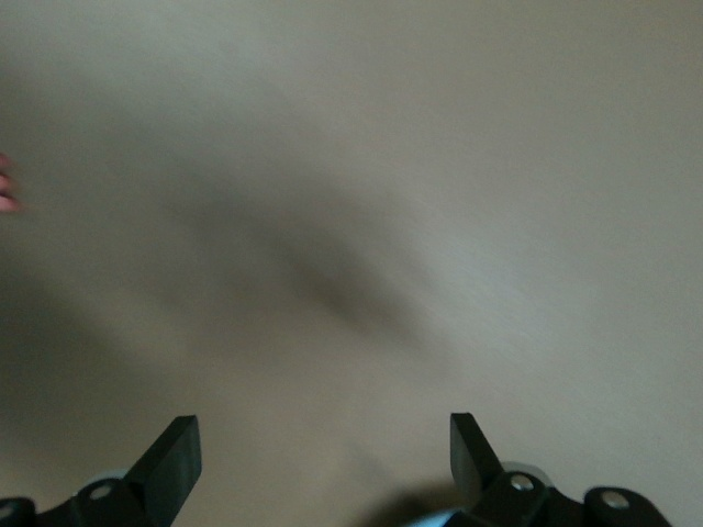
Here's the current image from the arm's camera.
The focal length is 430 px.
the point at 119,318 depth from viewpoint: 10.3in
the point at 119,318 to the point at 216,271 dist: 2.7in
the point at 255,305 to the point at 271,265 straight line: 1.0in
distance from the point at 514,265 to the point at 271,190: 5.8in
